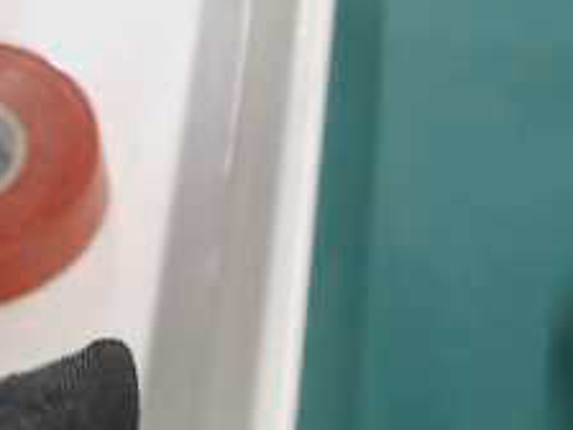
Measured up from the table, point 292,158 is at 41 millimeters.
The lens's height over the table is 350 millimeters.
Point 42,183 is 22 millimeters above the table.
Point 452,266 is 0 millimeters above the table.
